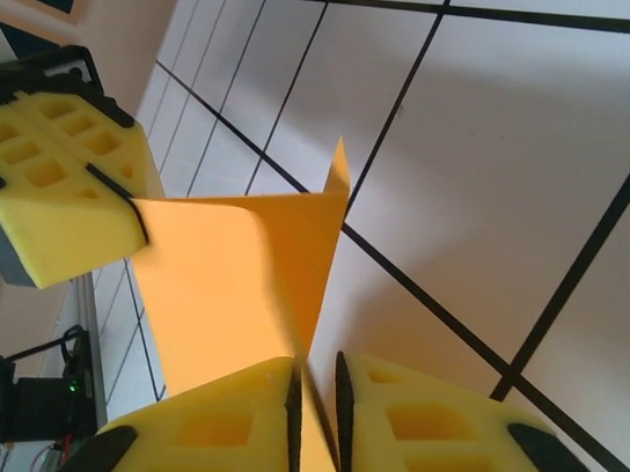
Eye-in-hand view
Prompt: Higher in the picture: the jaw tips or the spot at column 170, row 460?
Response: In the picture, the jaw tips appear higher than the spot at column 170, row 460.

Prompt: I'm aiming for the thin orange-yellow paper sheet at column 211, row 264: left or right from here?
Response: Left, I think.

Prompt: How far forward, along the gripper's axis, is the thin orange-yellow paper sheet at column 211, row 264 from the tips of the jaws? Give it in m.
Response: Still 0.031 metres.

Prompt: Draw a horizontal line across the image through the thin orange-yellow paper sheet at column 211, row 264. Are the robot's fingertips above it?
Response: No.

